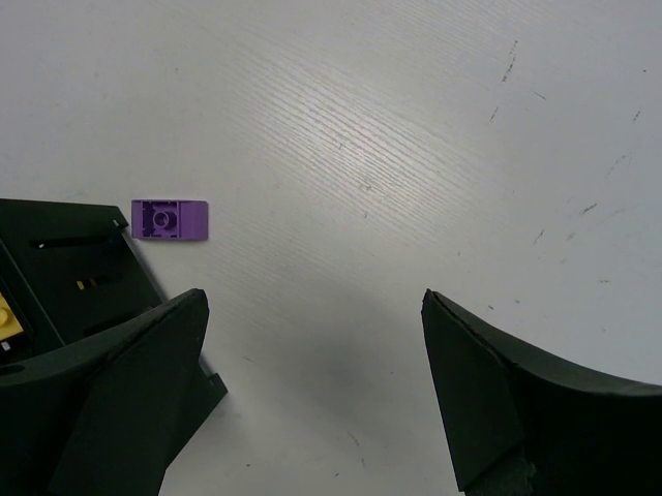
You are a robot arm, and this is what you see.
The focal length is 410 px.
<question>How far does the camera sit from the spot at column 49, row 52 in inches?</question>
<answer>13.5 inches</answer>
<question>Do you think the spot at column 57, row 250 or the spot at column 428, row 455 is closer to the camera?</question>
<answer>the spot at column 57, row 250</answer>
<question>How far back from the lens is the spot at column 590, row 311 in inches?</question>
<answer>12.9 inches</answer>
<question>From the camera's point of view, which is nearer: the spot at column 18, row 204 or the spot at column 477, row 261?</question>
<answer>the spot at column 18, row 204</answer>
